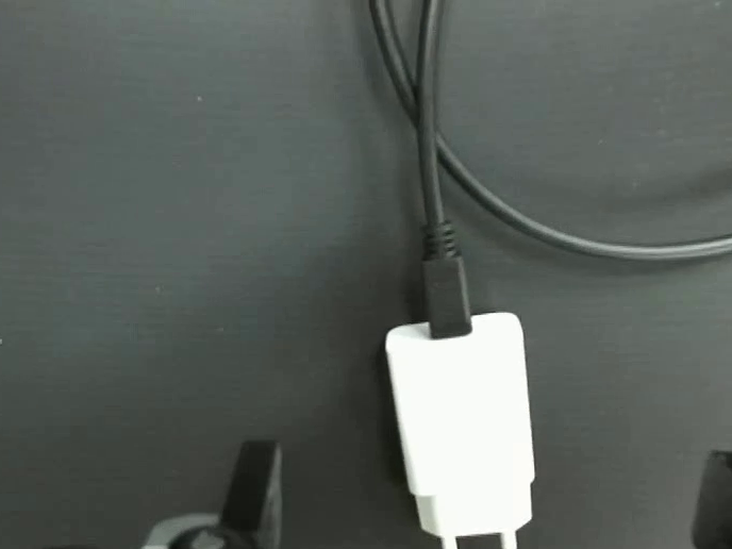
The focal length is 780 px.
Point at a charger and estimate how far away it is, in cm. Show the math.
Location: (458, 376)
Edge pixels: (404, 455), (531, 438)
Size in the image = sqrt((531 - 404)^2 + (455 - 438)^2) = 128 px
True size ≈ 4.0 cm
Depth = focal length * true size / size in the image = 780 * 4.0 / 128 = 24.4 cm
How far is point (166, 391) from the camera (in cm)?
24.8
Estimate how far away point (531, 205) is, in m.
0.23
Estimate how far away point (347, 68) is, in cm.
21.3
